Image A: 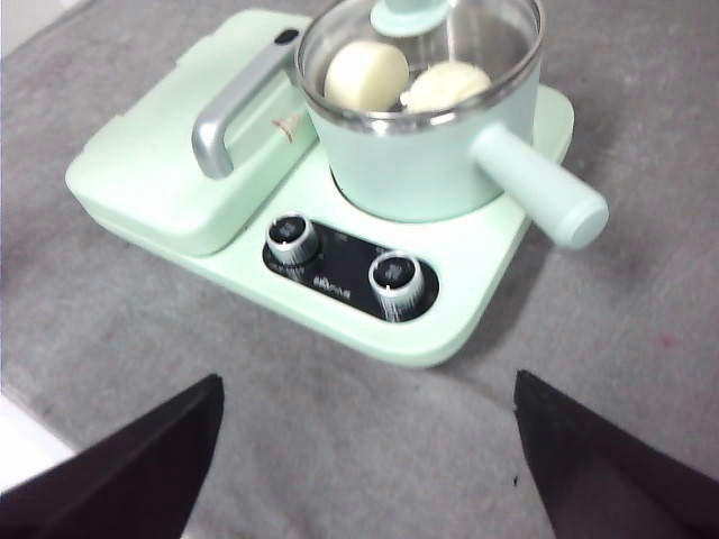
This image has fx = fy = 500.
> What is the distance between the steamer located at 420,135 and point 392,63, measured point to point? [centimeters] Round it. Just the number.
10
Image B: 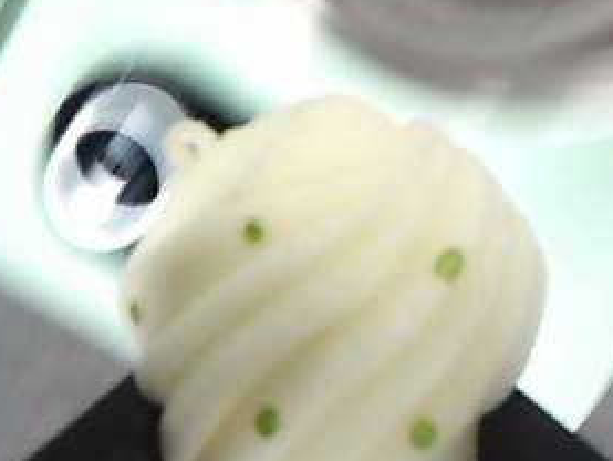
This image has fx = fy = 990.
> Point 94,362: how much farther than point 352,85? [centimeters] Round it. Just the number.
7
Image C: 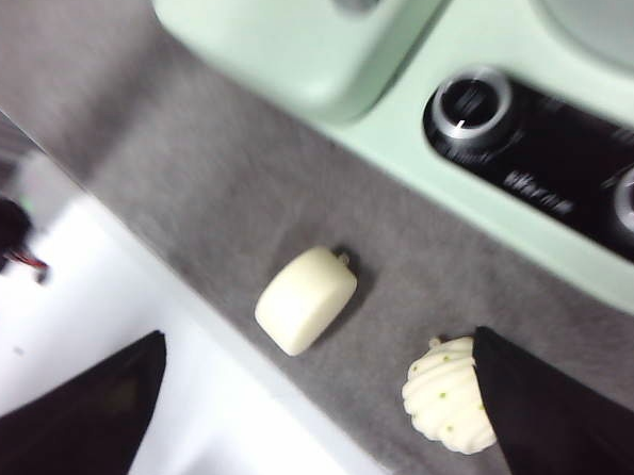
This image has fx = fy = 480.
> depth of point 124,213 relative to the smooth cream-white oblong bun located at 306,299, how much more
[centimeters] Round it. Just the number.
12
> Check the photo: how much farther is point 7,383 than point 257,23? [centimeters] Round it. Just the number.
16
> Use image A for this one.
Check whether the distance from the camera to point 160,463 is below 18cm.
Yes
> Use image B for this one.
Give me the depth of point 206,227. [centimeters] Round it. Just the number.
11
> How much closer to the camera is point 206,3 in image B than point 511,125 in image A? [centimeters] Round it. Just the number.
5
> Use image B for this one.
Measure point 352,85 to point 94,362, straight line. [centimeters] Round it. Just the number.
13
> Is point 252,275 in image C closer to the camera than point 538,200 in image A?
No
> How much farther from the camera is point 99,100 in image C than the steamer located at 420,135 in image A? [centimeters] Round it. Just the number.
15
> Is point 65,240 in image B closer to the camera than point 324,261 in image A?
Yes
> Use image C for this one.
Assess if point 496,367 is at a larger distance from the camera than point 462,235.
No
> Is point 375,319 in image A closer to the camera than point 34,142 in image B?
No
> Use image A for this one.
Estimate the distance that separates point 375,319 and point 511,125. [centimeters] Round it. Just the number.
14
